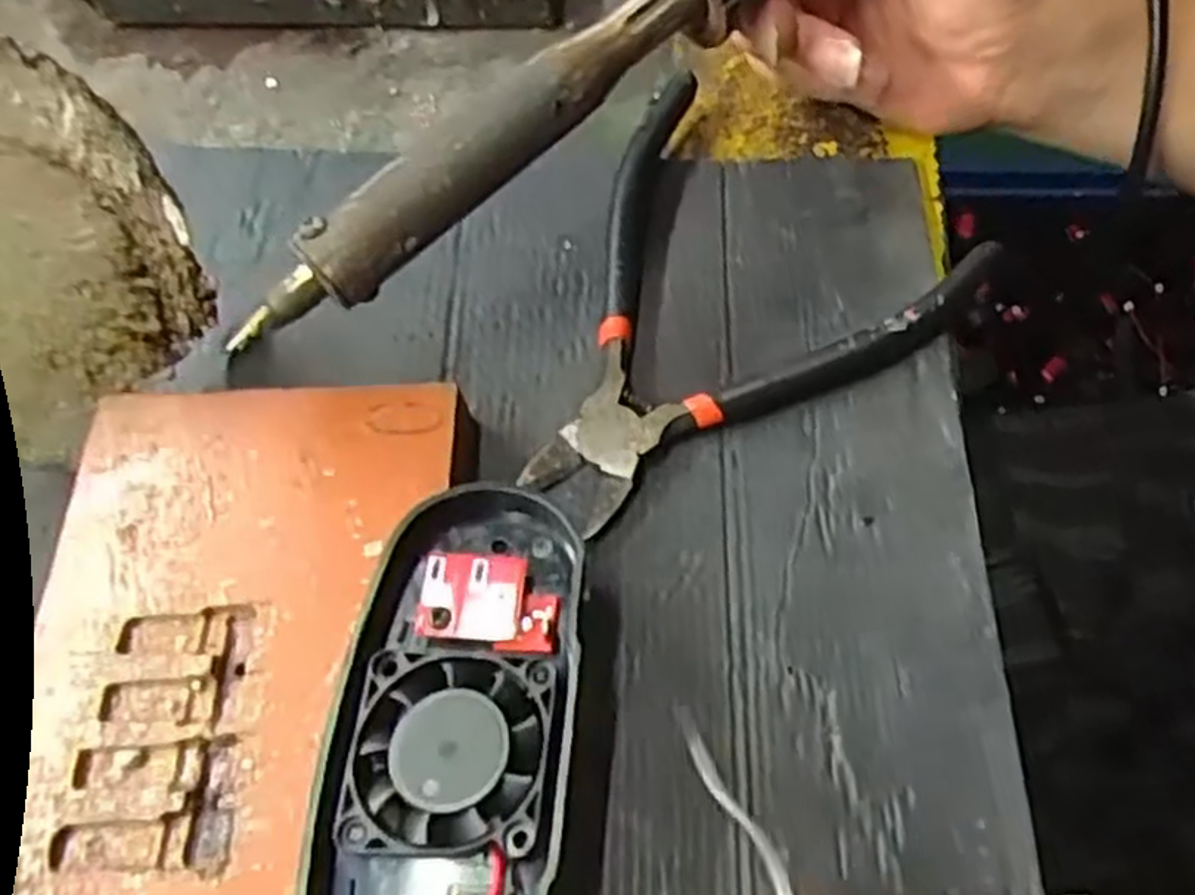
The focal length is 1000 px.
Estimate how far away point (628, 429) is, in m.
0.28
